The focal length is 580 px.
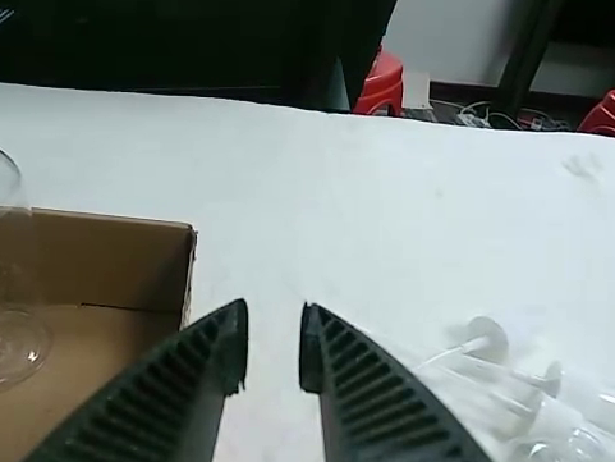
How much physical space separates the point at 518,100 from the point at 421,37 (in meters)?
0.356

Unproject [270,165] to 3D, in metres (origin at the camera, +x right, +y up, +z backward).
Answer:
(-0.028, 0.049, -0.435)

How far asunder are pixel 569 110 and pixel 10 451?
1929 millimetres

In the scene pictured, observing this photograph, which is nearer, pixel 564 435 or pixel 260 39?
pixel 564 435

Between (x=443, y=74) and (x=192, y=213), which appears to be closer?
(x=192, y=213)

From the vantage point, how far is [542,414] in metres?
0.286

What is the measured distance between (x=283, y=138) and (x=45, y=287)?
9.09 inches

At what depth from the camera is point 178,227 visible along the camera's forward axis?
0.266m

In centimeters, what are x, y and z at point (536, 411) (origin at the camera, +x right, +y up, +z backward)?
(11.0, -8.7, -28.7)

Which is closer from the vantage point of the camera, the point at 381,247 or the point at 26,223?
the point at 26,223

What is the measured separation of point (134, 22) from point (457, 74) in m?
1.492

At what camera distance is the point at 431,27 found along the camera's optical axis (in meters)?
1.752

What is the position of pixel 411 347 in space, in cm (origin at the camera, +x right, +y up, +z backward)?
(5.5, -6.2, -31.1)

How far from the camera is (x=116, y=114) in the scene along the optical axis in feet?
1.547

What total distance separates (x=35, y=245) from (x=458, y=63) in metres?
1.772

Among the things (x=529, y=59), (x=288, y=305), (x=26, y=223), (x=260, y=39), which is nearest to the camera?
(x=26, y=223)

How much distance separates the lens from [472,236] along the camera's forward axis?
391mm

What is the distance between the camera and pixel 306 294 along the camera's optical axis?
334mm

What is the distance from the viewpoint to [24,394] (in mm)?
263

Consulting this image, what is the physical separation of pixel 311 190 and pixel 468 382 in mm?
176

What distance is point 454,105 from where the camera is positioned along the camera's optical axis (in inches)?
74.03

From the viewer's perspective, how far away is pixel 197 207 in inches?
15.20

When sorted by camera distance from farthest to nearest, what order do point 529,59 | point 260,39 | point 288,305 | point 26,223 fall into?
1. point 529,59
2. point 260,39
3. point 288,305
4. point 26,223
